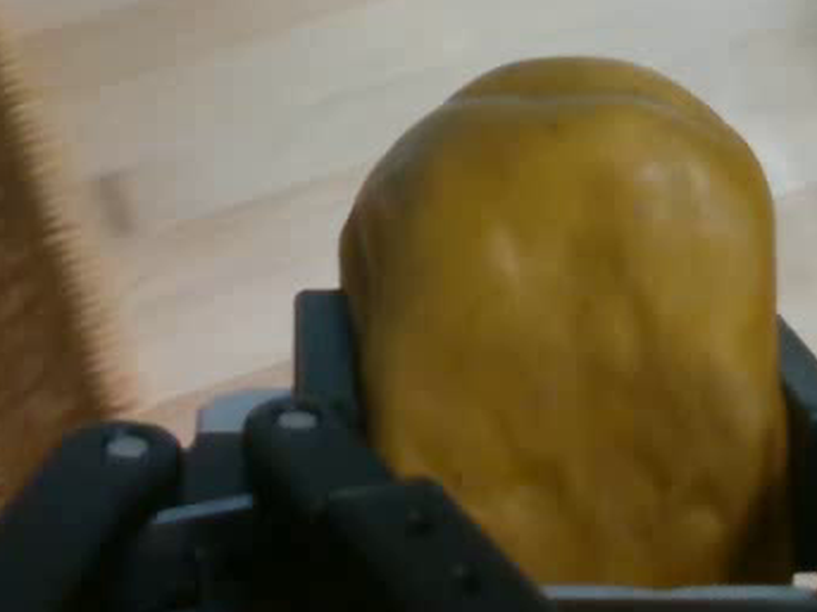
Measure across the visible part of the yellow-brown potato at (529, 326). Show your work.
Real span ≈ 4.3 cm
Edge pixels: (358, 335), (775, 314)
Span in the image = sqrt((775 - 358)^2 + (335 - 314)^2) = 418 px
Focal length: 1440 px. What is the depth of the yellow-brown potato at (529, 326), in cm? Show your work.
Distance from the camera = focal length * real span / span in the image = 1440 * 4.3 / 418 = 14.8 cm
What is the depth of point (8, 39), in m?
0.36
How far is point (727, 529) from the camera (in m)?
0.14
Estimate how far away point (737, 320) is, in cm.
14.6
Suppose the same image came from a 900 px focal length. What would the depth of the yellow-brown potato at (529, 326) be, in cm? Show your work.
Distance from the camera = focal length * real span / span in the image = 900 * 4.3 / 418 = 9.3 cm
